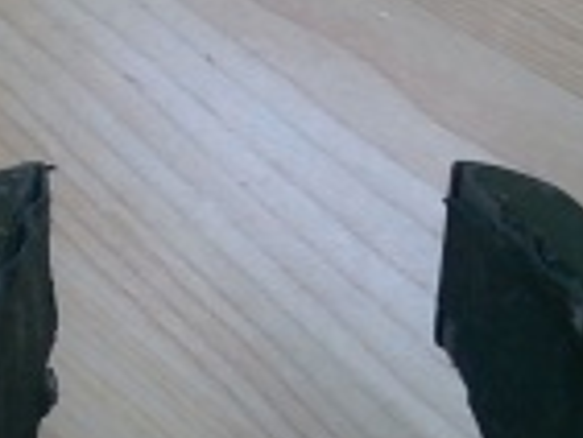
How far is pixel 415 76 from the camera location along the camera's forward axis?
0.602 ft

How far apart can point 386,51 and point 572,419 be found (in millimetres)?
120

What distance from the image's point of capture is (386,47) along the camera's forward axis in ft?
0.614

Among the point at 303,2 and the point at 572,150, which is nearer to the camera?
the point at 572,150

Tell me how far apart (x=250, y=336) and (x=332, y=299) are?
0.65 inches

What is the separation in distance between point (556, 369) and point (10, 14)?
16.3cm

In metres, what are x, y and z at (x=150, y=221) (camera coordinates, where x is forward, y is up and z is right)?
(0.178, 0.000, -0.028)

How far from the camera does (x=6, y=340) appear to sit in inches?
2.99

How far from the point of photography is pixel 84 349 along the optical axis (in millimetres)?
169

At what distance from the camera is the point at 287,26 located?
0.192m

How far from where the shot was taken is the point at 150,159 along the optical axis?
184 mm

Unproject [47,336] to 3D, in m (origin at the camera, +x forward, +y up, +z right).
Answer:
(0.093, -0.012, -0.026)

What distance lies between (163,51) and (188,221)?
4.1cm

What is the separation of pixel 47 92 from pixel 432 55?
0.270 ft

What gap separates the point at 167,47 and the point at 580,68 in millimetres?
84

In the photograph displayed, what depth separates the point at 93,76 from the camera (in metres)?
0.194

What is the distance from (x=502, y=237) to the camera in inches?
3.56

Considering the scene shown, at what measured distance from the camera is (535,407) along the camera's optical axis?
0.085 m

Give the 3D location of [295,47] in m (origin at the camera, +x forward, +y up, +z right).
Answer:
(0.190, 0.036, 0.000)
